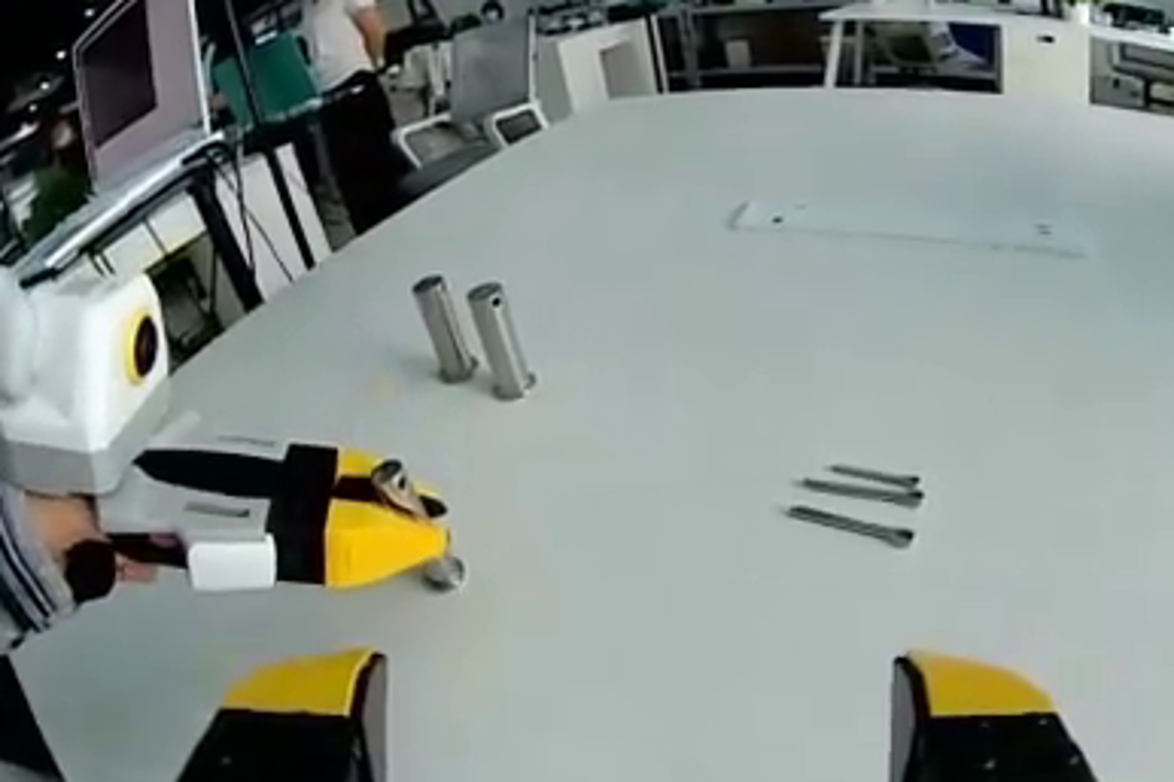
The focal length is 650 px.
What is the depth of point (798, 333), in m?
0.364
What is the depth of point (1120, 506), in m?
0.206
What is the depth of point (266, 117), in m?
1.598
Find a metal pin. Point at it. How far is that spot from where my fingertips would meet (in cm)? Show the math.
Where the fingertips would meet: at (624, 670), depth: about 12.5 cm
Metal pin: at (515, 378), depth: about 36.1 cm
Forward = object depth - fingertip depth = 36.1 - 12.5 = 23.6 cm
Right of the fingertips: about -5.5 cm
Down from the fingertips: about -6.1 cm
Total distance = sqrt(forward^2 + right^2 + down^2) = sqrt(23.6^2 + (-5.5)^2 + (-6.1)^2) = 25.0 cm
